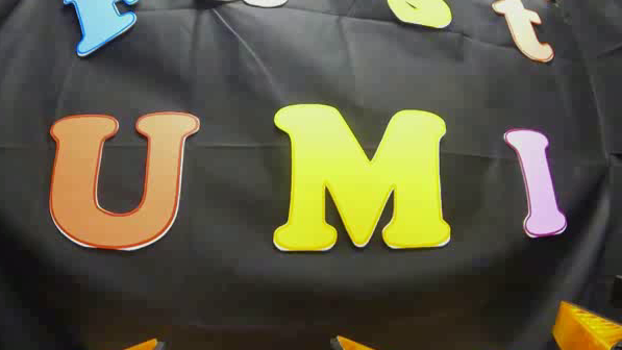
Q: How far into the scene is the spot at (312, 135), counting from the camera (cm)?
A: Depth: 59.4 cm.
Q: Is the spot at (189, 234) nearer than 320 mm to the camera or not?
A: no
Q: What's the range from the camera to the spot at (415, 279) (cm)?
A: Around 58.3 cm.
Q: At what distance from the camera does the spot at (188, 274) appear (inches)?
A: Estimated at 20.7 in.
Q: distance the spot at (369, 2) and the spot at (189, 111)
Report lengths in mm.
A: Around 520 mm.
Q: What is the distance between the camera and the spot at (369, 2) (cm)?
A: 70.1 cm, roughly.
